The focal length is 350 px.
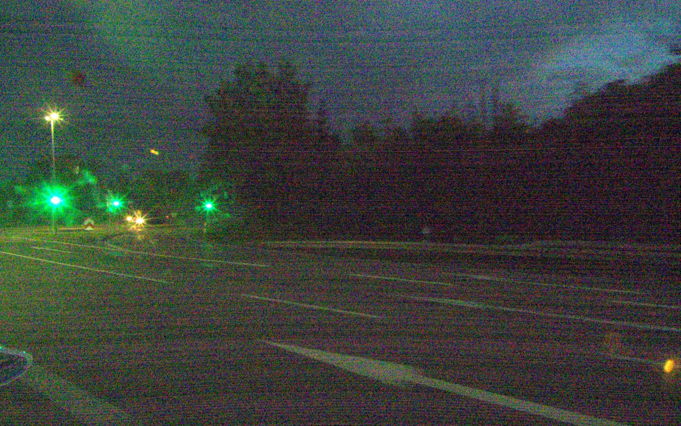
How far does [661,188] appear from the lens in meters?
12.4

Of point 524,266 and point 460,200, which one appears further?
point 460,200

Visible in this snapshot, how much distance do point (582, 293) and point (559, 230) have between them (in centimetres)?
1032

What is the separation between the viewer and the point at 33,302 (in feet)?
21.0

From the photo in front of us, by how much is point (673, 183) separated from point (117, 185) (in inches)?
2954

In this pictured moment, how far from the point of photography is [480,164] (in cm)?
1792

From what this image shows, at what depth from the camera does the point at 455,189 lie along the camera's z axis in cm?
1742

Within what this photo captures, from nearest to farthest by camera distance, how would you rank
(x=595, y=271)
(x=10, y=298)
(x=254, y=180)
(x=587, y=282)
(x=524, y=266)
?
1. (x=10, y=298)
2. (x=587, y=282)
3. (x=595, y=271)
4. (x=524, y=266)
5. (x=254, y=180)

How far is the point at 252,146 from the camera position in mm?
23712

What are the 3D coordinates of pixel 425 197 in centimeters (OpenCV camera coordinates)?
(428, -106, 1754)

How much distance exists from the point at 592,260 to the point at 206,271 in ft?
38.5

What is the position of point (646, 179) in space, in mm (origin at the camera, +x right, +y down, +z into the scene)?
(11565, -1473, 13184)

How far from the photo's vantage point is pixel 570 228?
14.0m

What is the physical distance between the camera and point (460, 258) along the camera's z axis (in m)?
14.9

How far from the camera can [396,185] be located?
1870 centimetres

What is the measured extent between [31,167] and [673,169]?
77.8 meters

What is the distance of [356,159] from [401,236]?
5588 millimetres

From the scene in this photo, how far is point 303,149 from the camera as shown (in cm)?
2591

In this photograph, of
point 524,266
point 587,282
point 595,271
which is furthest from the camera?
point 524,266

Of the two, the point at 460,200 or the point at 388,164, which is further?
the point at 388,164

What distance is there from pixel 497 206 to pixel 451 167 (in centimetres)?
395

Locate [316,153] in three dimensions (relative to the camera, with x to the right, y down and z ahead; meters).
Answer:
(-1.99, -5.09, 27.96)

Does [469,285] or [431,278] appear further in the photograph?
[431,278]
